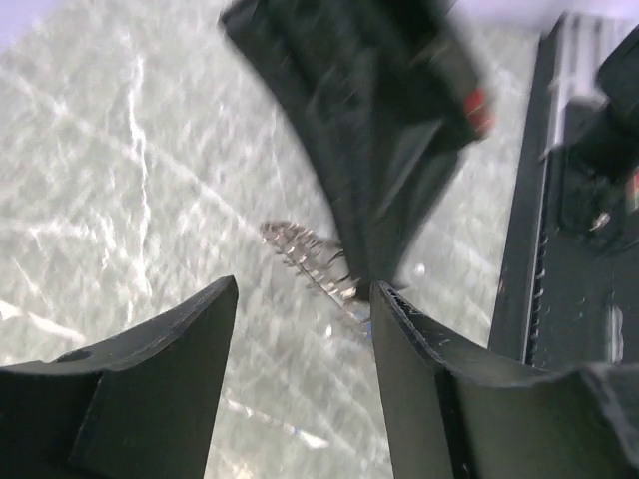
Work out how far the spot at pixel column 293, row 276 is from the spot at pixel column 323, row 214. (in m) approx 0.078 meters
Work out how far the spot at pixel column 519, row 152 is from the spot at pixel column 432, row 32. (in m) approx 0.363 meters
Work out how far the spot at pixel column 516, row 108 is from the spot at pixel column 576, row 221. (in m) approx 0.174 meters
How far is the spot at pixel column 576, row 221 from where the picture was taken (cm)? Approximately 38.9 centimeters.
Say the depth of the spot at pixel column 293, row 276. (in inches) About 14.6 inches.
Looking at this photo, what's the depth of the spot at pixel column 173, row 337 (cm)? About 8.8 centimeters from the camera.
